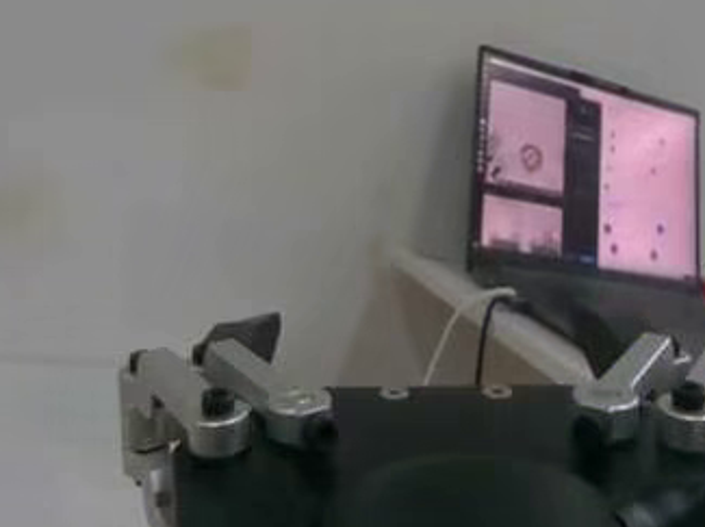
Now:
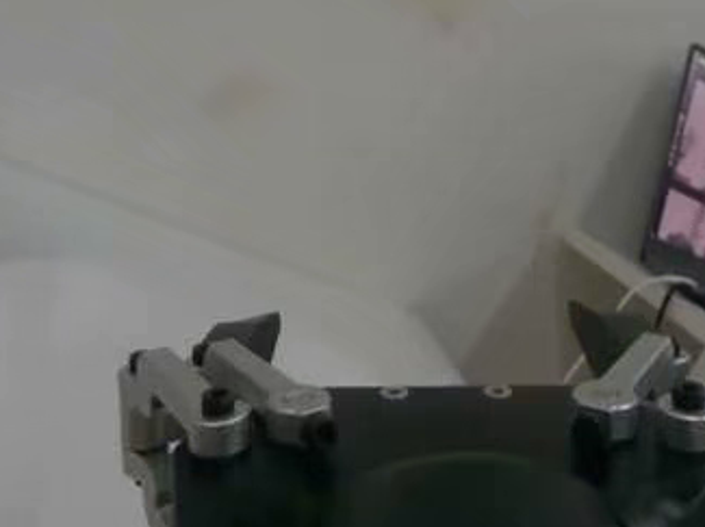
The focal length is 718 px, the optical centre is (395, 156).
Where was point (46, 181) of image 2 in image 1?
out of view
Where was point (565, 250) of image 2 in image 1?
[398, 274]
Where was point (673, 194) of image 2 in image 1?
[489, 198]
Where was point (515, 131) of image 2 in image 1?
[324, 168]
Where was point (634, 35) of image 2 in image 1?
[423, 47]
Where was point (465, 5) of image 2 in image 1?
[242, 54]
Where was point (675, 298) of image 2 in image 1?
[495, 312]
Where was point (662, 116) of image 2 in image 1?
[465, 121]
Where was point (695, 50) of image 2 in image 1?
[484, 52]
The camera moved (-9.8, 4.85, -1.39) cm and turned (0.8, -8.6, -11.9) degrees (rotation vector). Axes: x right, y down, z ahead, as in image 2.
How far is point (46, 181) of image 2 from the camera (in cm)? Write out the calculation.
In image 1: out of view, so can't triangulate
Estimated depth ≈ 66.5 cm
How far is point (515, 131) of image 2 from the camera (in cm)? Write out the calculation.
In image 1: (324, 168)
Lens distortion: small
Corrected for the turn = (324, 168) rotated by (-0.8, 8.6, 11.9) degrees = (429, 174)
Shift in x = 429 - 515 = -86 px
Pixels from centre = 429 - 395 = 34 px
Depth = (focal length × move right - pixels from centre × move ahead) / shift = (718 × (-9.8) - 34 × (-1.39)) / (-86) = (-7036.4 - (-47.26)) / (-86) = -6989.14 / (-86) = 81.3 cm
